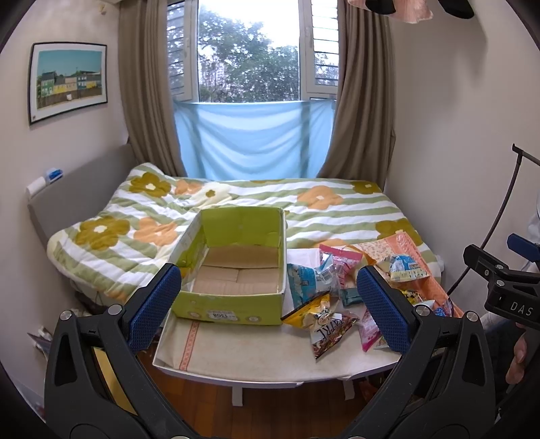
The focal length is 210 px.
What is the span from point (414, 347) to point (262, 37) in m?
1.877

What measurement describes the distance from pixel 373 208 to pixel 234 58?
152.4 cm

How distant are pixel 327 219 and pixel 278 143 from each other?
87.3cm

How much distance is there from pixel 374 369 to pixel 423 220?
1074 mm

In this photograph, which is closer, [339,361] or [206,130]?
[339,361]

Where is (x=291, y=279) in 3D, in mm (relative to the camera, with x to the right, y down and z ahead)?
(44, 153, 420)

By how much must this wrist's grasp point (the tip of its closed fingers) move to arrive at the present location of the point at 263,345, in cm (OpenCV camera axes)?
(-1.3, 24.5, 22.4)

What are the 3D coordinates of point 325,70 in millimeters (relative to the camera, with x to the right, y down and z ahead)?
(455, -1111, 1394)

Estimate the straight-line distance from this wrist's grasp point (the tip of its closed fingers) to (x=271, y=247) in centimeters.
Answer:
49.2

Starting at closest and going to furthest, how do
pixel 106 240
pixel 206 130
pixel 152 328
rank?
pixel 152 328, pixel 106 240, pixel 206 130

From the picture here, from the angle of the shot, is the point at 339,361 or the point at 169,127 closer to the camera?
the point at 339,361

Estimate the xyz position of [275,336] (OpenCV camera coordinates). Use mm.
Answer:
(11, 268, 373)

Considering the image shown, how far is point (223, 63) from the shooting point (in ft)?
4.500

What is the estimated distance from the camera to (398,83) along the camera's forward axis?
1.120 m

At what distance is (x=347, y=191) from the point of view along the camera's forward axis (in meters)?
1.349

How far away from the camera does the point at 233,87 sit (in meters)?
1.476

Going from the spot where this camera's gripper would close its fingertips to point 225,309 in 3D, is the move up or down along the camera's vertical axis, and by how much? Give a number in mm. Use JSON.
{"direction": "down", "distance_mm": 159}

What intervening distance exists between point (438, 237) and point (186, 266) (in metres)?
1.205

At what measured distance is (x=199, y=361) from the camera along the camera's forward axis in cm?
31.1

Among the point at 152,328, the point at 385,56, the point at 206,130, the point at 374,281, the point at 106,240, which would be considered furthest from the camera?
the point at 206,130

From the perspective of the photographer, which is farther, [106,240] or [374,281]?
[106,240]

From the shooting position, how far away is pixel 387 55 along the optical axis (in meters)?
1.070

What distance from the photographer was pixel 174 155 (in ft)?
5.178

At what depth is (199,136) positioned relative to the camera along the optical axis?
163.1 centimetres

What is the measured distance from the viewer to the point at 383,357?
11.52 inches

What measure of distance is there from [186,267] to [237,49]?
165.8 cm

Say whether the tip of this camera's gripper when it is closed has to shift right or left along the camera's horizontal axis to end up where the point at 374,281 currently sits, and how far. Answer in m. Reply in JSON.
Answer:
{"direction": "right", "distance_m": 0.053}
